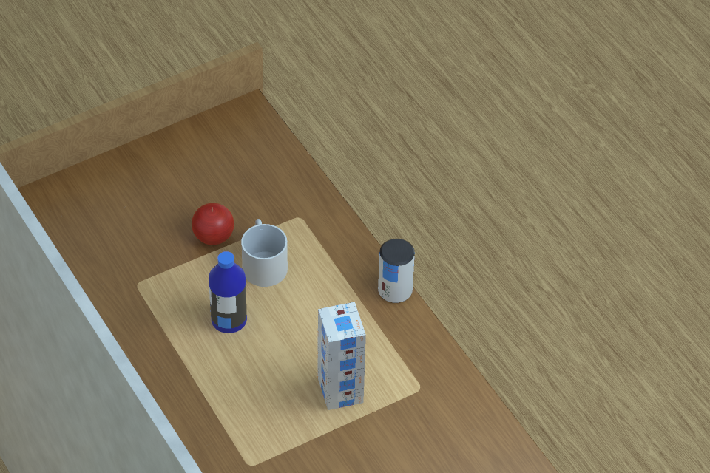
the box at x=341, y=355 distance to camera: 3.61 meters.
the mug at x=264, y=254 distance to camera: 3.96 meters.
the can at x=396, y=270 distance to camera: 3.81 meters.
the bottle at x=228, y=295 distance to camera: 3.75 meters.
